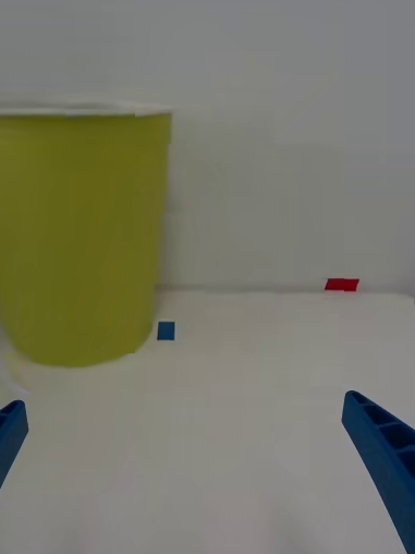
Along the camera's viewing axis, the light green bin located at (73, 241) is 34.2 centimeters out.
From the viewpoint of this photo, the surface at (390, 92) is 49.4 centimeters away.
Taking depth into account, the surface at (390, 92) and the light green bin located at (73, 241) are 39.3 centimeters apart.
The distance between the camera and the surface at (50, 130) comes out to 29.4 centimeters.
